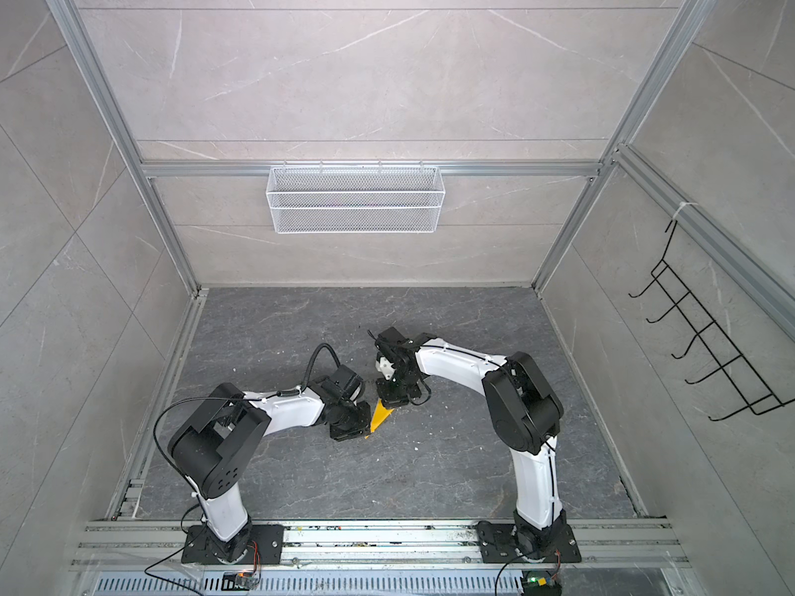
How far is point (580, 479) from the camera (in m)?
0.839
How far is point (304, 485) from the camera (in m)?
0.828
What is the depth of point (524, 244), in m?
1.161
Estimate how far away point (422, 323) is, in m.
1.135
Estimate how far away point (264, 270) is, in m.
1.230
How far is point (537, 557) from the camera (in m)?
0.662
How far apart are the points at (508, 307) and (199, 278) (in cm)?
104.7
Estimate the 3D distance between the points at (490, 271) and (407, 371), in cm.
65.4
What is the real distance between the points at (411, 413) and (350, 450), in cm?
18.4
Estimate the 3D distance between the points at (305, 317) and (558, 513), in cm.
80.4
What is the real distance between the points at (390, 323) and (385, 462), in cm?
42.8
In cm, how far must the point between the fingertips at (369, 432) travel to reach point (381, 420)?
4.5
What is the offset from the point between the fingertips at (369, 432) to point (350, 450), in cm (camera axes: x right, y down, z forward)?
-4.7, 3.6, -2.4
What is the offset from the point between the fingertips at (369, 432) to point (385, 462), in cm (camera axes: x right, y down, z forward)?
3.5, 5.8, -4.4
